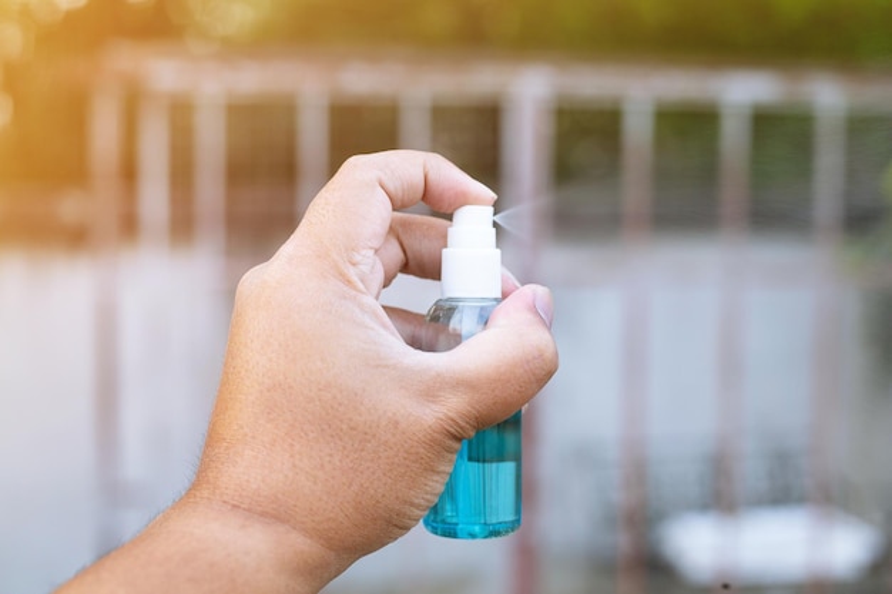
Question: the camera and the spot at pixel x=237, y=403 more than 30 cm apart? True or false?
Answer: true

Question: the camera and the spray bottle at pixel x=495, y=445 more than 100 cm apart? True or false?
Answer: false

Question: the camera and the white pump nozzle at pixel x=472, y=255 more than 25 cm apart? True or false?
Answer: true

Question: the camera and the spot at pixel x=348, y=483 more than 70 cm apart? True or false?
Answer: false

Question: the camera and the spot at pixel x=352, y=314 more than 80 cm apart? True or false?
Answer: false

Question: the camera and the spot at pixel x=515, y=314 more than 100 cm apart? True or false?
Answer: false

